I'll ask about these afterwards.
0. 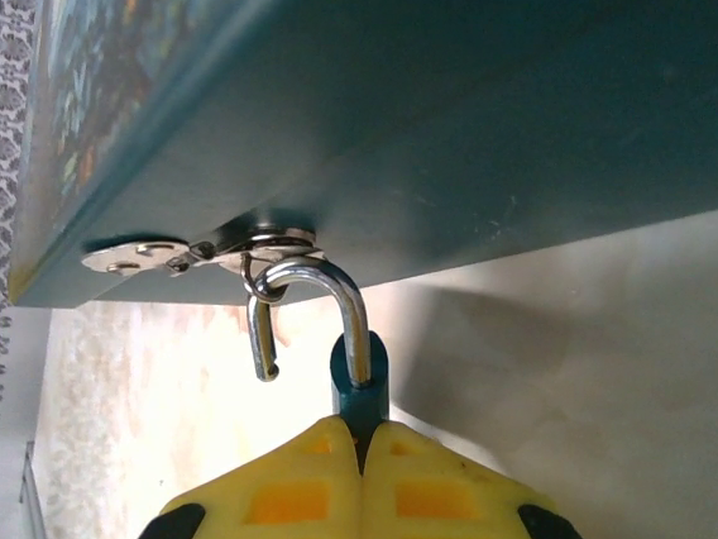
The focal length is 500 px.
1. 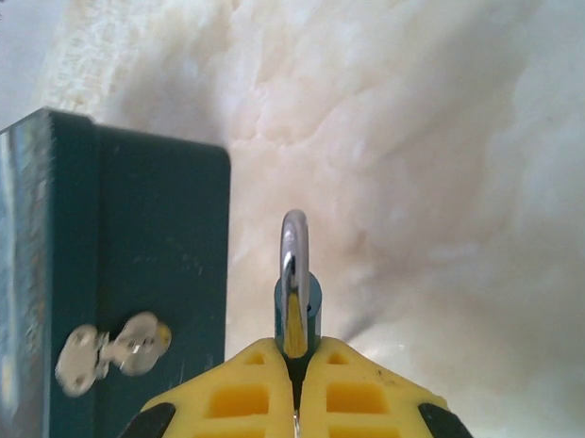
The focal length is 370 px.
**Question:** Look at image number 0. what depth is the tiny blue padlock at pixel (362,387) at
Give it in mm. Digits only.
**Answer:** 94

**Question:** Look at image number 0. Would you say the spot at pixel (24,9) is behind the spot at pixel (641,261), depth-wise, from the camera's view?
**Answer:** yes

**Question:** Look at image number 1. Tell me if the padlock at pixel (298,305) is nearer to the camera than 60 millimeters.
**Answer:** no

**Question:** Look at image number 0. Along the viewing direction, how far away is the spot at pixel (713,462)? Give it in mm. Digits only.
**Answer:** 69

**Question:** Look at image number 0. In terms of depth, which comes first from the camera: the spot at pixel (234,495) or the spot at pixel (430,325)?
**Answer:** spot at pixel (234,495)

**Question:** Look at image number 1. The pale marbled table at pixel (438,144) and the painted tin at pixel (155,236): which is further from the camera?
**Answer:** painted tin

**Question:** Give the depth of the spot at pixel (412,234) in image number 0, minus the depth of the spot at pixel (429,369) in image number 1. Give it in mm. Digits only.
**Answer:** -24

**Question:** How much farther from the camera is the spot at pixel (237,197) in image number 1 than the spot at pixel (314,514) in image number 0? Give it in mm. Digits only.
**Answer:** 100

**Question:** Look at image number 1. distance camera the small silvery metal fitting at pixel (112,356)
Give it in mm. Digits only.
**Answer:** 131

